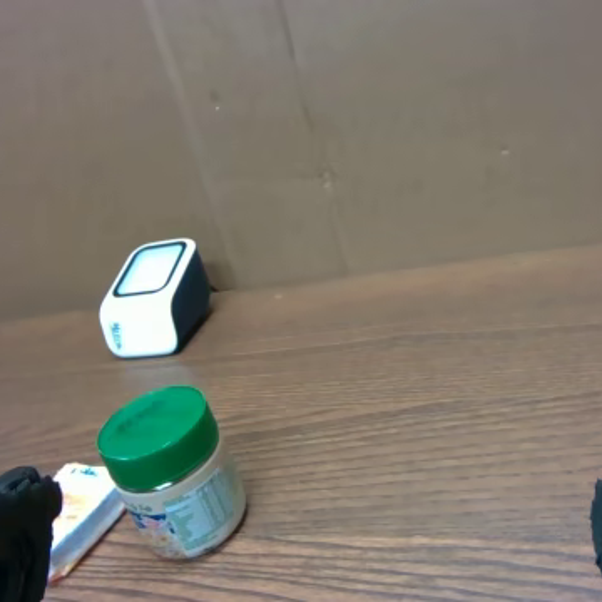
Query: 130 mm of clearance, enough for the jar?
A) No
B) Yes
Result: B
Query: Estimate the physical length of the jar from the picture.
A) 101 mm
B) 147 mm
Result: A
Query: distance camera the jar
A) 76 mm
B) 291 mm
C) 149 mm
Result: B
